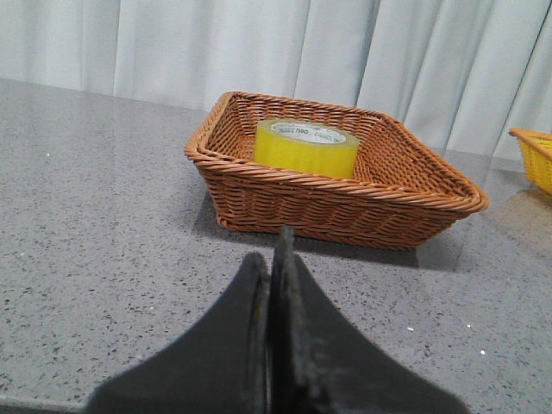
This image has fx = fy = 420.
**Question:** Which is nearer in depth, the spot at pixel (419, 354) or the spot at pixel (104, 40)?
**Answer:** That would be the spot at pixel (419, 354).

**Question:** Which is nearer in depth, the spot at pixel (492, 372) or the spot at pixel (272, 254)?
**Answer:** That would be the spot at pixel (492, 372).

**Question:** Which is nearer in depth, the spot at pixel (97, 331) or the spot at pixel (183, 400)?
**Answer:** That would be the spot at pixel (183, 400).

**Question:** Please verify whether the lens is less than 20 inches from the spot at pixel (213, 60).
**Answer:** No.

**Question:** How far from the spot at pixel (272, 254) is the spot at pixel (492, 372), in inches? Roughly is fine.
**Answer:** I'd say 6 inches.

